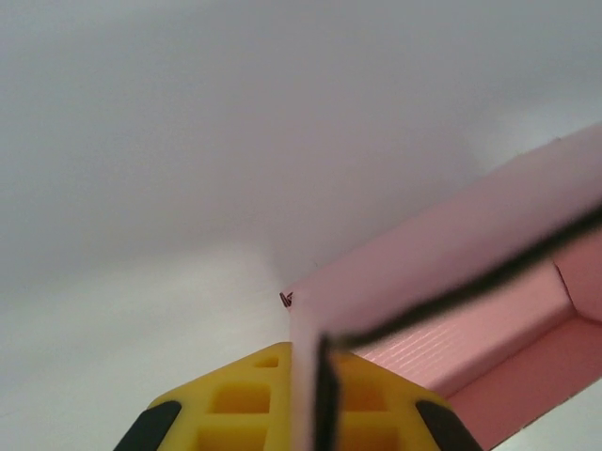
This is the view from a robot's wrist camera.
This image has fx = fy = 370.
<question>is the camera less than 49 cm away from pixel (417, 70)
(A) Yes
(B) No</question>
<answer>(A) Yes</answer>
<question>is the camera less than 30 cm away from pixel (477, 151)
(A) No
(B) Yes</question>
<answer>(B) Yes</answer>
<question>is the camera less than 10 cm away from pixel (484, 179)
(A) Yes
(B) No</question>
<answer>(B) No</answer>
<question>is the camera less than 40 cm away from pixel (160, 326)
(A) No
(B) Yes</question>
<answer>(B) Yes</answer>
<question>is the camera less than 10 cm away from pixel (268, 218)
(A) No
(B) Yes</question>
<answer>(A) No</answer>
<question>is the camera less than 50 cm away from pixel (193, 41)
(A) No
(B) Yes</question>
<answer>(B) Yes</answer>
